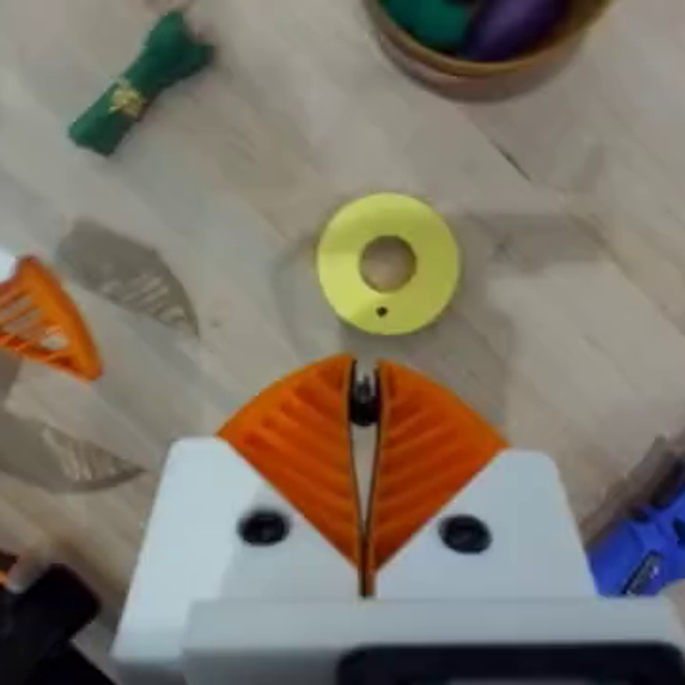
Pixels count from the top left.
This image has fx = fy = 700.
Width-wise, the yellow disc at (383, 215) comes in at 88 millimetres.
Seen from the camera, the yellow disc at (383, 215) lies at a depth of 430 millimetres.
